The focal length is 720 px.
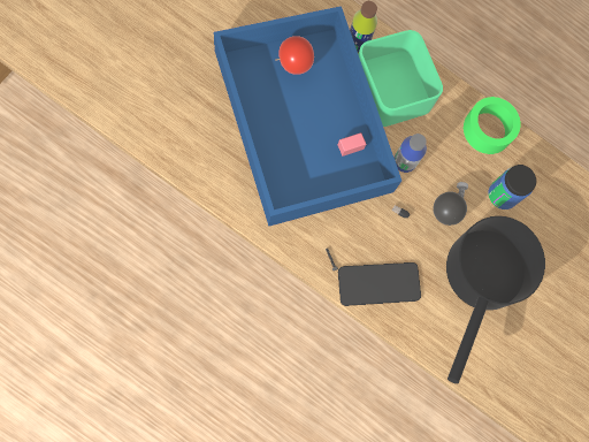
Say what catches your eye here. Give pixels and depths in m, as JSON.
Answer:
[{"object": "bin", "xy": [400, 76], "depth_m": 1.507}, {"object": "jar", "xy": [512, 187], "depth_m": 1.352}, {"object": "block", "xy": [351, 144], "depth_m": 1.426}, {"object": "pot", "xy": [492, 272], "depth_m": 1.412}]

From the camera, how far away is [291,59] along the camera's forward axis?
4.680ft

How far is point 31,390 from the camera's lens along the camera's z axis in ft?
6.390

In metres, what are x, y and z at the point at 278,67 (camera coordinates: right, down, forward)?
(-0.030, -0.312, 1.489)

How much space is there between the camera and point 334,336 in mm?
2042

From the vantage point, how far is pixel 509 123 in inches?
58.04

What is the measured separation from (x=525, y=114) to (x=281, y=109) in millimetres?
1118

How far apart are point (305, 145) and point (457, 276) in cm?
39.7

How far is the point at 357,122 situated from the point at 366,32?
17.7cm

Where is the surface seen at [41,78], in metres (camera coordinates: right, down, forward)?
(-0.479, -0.271, 1.445)

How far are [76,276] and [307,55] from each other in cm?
98.4

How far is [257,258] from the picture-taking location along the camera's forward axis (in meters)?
2.084

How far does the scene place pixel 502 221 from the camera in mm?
1368

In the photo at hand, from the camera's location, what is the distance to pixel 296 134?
1455 millimetres

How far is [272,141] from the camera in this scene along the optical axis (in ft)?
4.747
